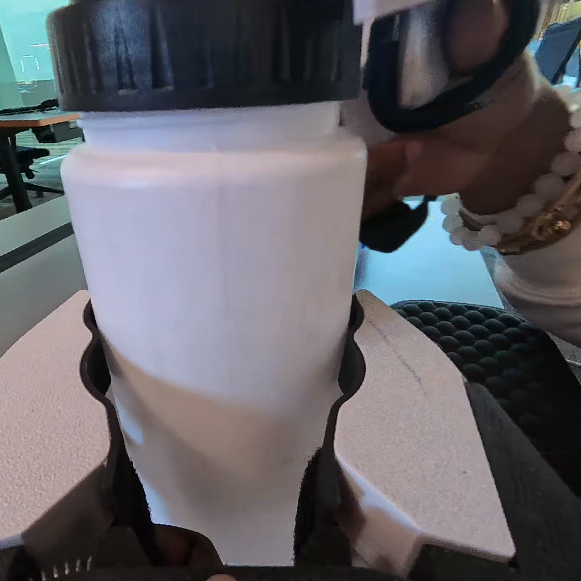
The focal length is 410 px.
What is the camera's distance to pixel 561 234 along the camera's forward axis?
9.52 inches

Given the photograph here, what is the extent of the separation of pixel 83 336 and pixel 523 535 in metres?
0.094

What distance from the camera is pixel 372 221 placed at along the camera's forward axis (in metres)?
0.208

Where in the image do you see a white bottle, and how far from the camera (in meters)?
(213, 257), 0.074 meters

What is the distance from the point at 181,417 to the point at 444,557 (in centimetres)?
5.8

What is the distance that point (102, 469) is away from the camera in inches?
2.46

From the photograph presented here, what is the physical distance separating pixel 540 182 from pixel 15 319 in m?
0.428

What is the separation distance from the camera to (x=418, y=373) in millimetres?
95

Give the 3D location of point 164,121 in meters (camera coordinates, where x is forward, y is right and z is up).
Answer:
(0.068, -0.022, 0.028)

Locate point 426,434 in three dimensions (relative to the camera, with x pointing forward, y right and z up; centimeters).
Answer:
(7.9, 2.4, -2.7)

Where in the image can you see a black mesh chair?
(502, 388)

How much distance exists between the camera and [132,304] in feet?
0.265

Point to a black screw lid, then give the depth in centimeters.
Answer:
(203, 42), 6.2 centimeters

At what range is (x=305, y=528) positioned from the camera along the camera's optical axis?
113mm

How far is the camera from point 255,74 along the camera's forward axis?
65 millimetres

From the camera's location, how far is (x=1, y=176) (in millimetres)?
4356
